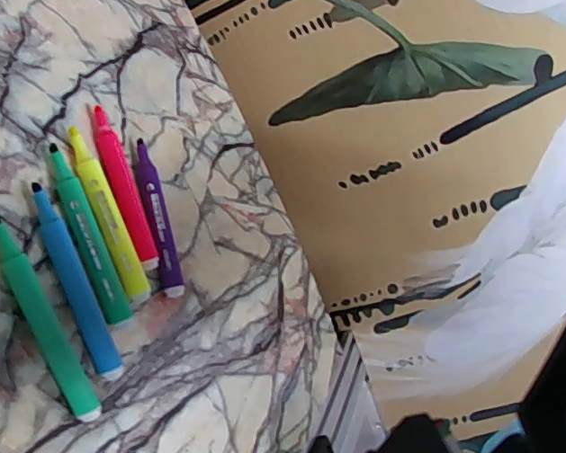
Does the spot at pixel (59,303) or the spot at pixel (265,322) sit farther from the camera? the spot at pixel (265,322)
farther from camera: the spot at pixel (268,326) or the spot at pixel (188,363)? the spot at pixel (268,326)
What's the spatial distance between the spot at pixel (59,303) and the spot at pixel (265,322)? 26.3 cm
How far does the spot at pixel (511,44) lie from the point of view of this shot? 64.0 cm
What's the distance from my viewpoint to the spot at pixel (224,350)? 47.0 cm
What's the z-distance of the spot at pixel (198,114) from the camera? 57.3 cm
